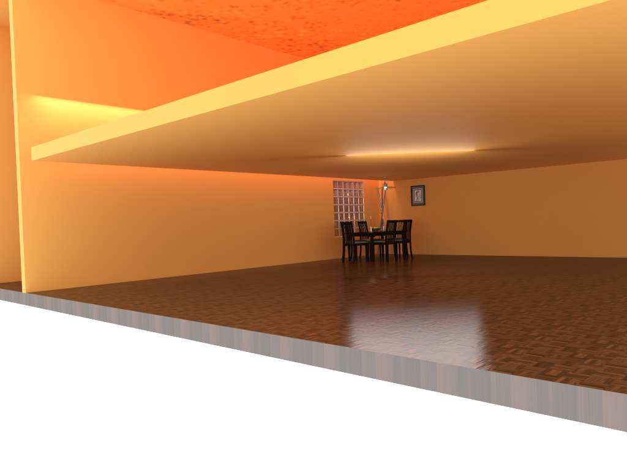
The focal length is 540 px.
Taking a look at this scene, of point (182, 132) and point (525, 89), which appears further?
point (182, 132)

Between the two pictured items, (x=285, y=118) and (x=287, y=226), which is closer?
(x=285, y=118)

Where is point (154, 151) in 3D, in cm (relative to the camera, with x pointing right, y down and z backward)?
(-189, -100, -647)

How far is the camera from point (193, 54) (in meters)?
9.21

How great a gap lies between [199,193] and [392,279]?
3.82 meters

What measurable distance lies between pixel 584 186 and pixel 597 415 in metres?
8.46

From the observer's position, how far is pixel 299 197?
11.0 metres

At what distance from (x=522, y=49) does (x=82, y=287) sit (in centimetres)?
660

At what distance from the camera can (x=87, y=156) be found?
674cm

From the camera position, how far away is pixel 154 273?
28.3ft

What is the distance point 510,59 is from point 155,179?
6.60m

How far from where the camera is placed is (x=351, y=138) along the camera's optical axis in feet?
19.6

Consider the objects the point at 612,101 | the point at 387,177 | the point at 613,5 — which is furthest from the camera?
the point at 387,177

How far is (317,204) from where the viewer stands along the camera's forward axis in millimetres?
11434

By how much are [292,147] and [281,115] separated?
198 cm

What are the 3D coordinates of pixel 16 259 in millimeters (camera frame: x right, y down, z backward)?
(-4925, 402, -9015)

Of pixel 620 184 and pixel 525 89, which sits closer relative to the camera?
pixel 525 89

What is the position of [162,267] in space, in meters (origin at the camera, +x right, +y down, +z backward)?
(-2.43, 0.52, -8.73)

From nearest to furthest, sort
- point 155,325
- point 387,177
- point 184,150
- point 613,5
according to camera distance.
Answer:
point 613,5
point 155,325
point 184,150
point 387,177

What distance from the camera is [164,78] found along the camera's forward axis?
8.80 metres

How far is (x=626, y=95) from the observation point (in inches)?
168

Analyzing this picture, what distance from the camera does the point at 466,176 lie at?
37.6ft

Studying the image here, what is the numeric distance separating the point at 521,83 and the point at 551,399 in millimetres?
2211
